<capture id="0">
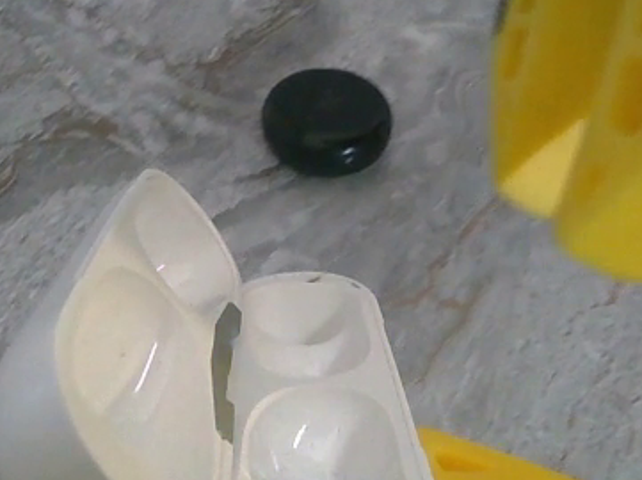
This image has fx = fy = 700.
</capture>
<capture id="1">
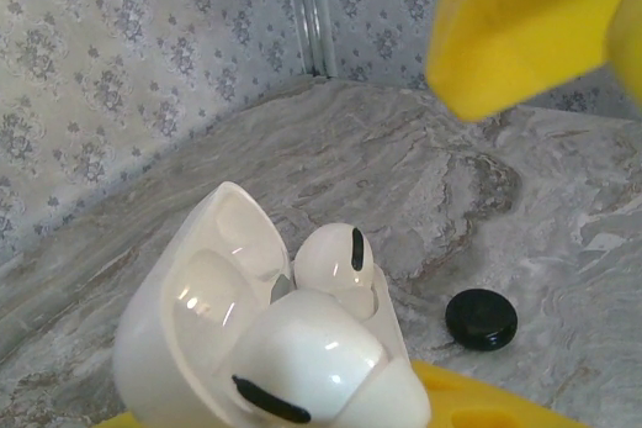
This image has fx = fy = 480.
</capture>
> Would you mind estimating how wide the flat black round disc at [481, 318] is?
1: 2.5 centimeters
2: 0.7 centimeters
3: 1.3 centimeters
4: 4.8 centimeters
4
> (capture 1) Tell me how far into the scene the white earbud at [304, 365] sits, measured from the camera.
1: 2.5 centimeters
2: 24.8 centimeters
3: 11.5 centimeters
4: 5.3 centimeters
4
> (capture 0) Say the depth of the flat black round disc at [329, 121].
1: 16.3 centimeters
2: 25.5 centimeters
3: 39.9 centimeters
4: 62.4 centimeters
2
